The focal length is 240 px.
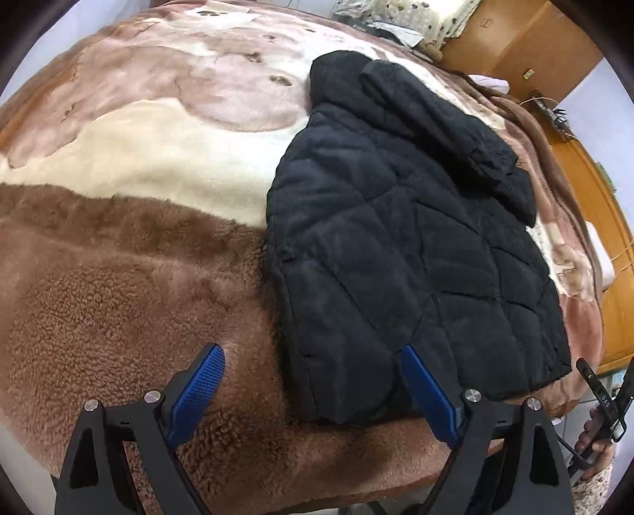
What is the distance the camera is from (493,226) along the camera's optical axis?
0.894 ft

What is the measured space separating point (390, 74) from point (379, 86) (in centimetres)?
4.4

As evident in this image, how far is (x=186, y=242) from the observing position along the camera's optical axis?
16.6 centimetres

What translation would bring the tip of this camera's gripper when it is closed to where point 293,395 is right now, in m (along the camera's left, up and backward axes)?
(0.012, -0.035, -0.002)

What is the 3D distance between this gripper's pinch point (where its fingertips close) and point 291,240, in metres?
0.056

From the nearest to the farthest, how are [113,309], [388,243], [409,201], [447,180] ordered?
[113,309]
[388,243]
[409,201]
[447,180]

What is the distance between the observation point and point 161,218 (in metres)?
0.162

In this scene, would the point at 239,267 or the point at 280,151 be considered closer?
the point at 239,267

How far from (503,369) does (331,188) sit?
22.5cm

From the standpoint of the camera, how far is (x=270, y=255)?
130 mm

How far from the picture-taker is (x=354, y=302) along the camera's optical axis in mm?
134

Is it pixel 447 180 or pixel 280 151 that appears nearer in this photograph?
pixel 280 151

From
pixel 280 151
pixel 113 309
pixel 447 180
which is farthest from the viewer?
pixel 447 180

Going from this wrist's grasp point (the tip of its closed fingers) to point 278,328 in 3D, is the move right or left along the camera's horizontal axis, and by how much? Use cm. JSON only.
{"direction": "left", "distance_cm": 2.3}

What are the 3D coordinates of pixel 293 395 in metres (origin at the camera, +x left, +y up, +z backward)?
(0.013, -0.070, -0.132)

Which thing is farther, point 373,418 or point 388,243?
point 388,243

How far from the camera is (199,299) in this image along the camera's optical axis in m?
0.142

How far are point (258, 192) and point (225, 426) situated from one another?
0.180 m

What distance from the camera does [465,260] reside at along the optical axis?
20.8 centimetres

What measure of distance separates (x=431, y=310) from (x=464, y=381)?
6.8 cm

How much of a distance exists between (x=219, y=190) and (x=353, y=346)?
0.162 metres

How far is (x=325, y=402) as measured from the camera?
106 mm

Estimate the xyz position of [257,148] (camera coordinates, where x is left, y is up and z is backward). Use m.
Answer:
(0.058, 0.130, -0.220)

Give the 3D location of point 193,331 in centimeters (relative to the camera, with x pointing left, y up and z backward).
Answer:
(7.1, -3.2, -12.8)

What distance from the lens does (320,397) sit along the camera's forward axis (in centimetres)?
10.7

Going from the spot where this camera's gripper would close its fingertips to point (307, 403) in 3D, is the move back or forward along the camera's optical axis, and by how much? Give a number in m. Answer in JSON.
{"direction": "back", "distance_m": 0.022}

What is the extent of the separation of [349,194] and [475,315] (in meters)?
0.157
